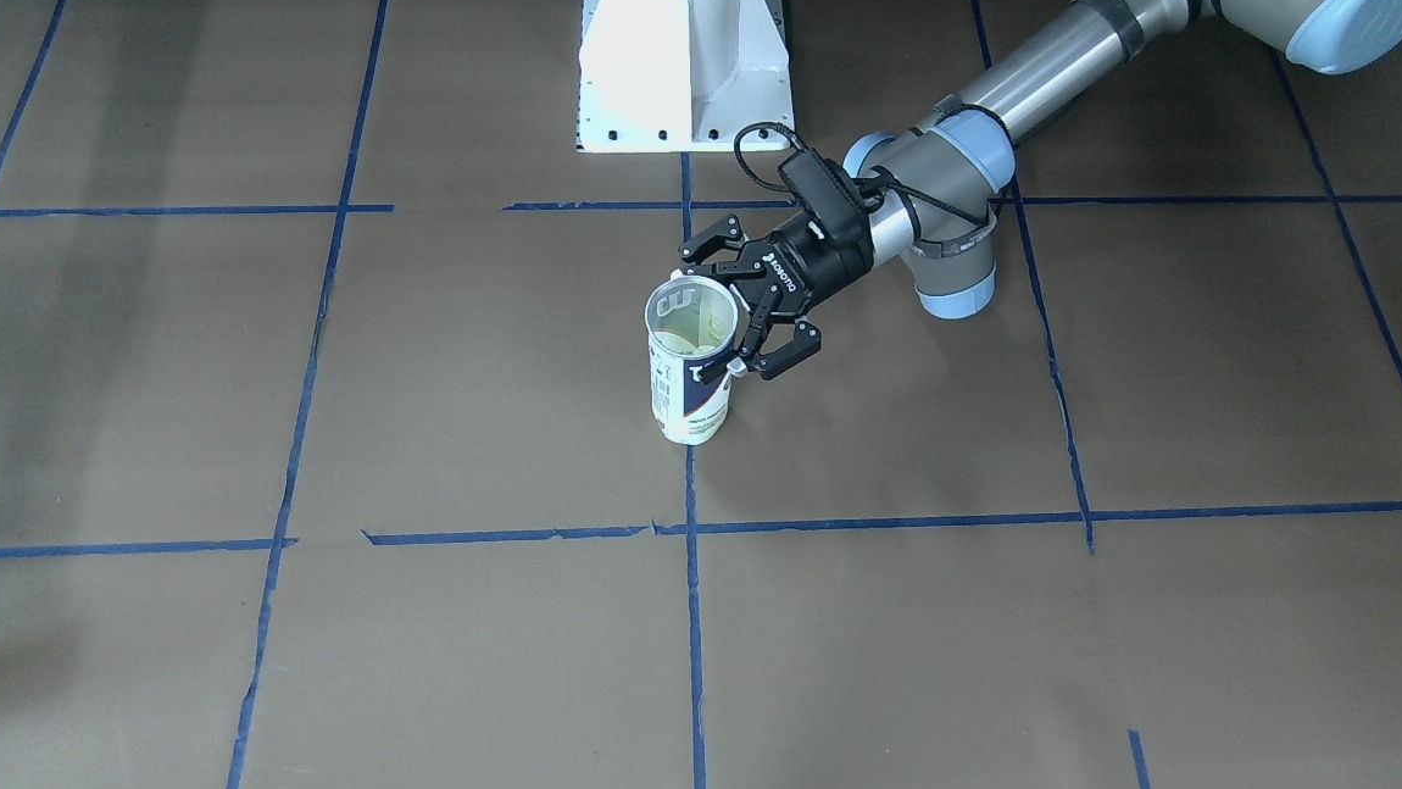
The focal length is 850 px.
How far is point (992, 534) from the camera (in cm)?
84.6
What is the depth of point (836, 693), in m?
0.78
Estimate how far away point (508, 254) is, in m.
0.96
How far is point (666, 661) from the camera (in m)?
0.78
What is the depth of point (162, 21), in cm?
107.3
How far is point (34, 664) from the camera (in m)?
0.75
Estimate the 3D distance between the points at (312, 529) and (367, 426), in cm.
11.5
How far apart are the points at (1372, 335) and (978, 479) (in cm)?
50.7
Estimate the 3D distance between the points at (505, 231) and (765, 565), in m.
0.49
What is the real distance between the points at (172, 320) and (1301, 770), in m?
1.20
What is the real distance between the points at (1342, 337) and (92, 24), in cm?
156.0
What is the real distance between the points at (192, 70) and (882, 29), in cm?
87.3
